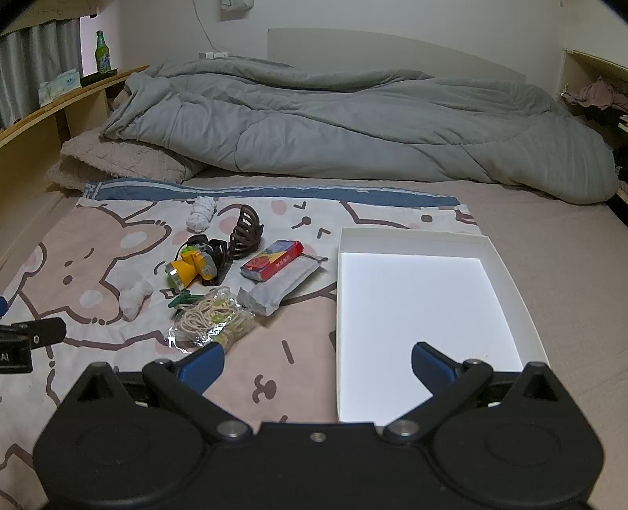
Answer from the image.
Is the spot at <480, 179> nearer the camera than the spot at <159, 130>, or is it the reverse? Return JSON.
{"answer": "spot at <159, 130>"}

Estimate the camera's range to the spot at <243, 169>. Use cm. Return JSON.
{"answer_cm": 72.1}

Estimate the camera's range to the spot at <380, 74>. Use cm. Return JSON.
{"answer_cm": 86.6}

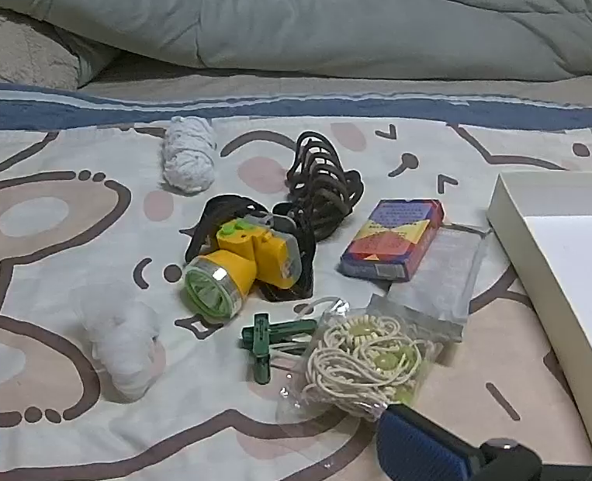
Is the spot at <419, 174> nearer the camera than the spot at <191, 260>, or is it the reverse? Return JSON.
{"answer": "spot at <191, 260>"}

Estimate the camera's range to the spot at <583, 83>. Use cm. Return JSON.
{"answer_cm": 83.2}

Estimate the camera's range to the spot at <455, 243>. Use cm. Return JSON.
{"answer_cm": 47.6}

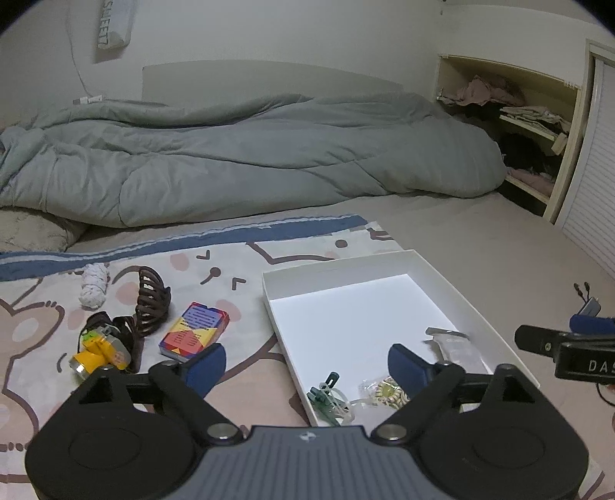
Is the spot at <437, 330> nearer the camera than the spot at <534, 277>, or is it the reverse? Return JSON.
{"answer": "spot at <437, 330>"}

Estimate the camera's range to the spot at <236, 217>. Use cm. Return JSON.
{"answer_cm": 64.8}

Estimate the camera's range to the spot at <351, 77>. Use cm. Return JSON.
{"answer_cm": 103.6}

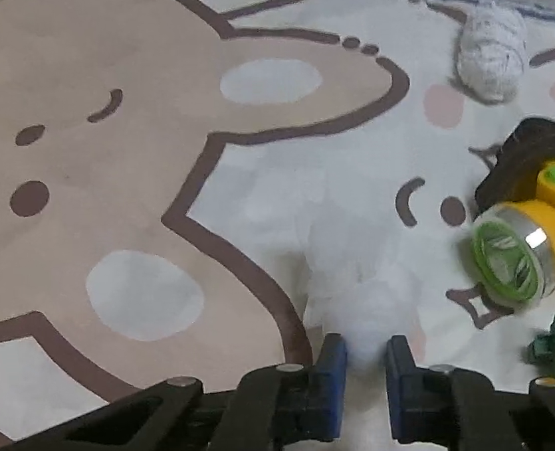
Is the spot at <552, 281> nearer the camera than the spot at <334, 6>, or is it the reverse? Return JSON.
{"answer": "spot at <552, 281>"}

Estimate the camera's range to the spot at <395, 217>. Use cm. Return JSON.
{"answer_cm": 25.0}

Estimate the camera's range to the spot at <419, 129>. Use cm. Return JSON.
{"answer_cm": 28.7}

